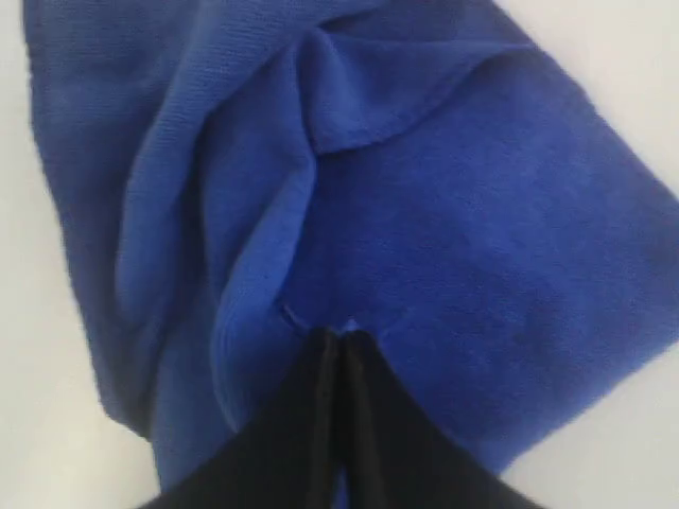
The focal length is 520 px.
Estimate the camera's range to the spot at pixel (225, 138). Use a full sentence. The z-distance from the camera to the spot at pixel (225, 138) is 16.8 cm.
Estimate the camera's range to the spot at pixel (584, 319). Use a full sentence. The z-distance from the camera to the spot at pixel (584, 319) is 15.7 cm.
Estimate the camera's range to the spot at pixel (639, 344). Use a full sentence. The z-distance from the camera to the spot at pixel (639, 344) is 15.4 cm.
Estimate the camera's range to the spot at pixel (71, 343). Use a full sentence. The z-distance from the camera to the spot at pixel (71, 343) is 21.4 cm.
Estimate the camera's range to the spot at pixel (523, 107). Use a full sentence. The z-distance from the camera to the spot at pixel (523, 107) is 16.7 cm.
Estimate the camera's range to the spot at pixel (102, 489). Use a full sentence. The z-distance from the camera to the spot at pixel (102, 489) is 20.8 cm.
